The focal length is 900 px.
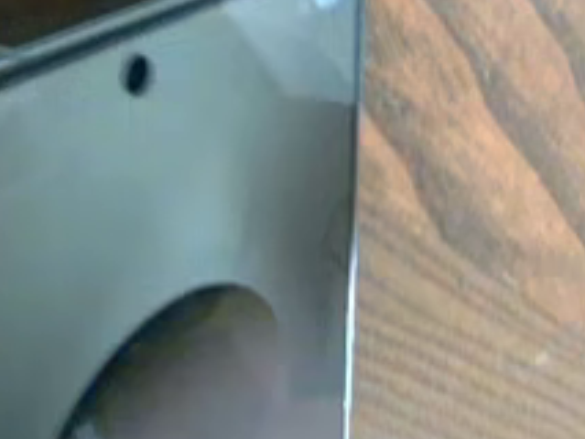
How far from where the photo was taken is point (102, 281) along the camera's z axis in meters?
0.084

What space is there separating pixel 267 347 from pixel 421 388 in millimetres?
58

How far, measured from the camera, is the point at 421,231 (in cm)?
14.3

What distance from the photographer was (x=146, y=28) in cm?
8.6

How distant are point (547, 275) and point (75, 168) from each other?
0.394 feet

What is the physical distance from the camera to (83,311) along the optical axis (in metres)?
0.083

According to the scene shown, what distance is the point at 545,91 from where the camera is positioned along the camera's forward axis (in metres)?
0.153

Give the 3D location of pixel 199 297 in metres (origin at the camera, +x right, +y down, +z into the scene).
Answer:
(-0.010, 0.009, 0.097)

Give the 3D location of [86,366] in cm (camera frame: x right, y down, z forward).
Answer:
(-2.0, 1.4, 8.5)

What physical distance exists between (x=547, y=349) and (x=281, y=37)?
0.116 m

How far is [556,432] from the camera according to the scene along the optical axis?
0.206 metres

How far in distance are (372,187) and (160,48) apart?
0.052 m

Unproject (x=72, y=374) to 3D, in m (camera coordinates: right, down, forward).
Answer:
(-0.021, 0.015, 0.084)

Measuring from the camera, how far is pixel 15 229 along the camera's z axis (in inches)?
2.92

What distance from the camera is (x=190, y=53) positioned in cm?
8.8

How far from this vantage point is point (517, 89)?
148 mm
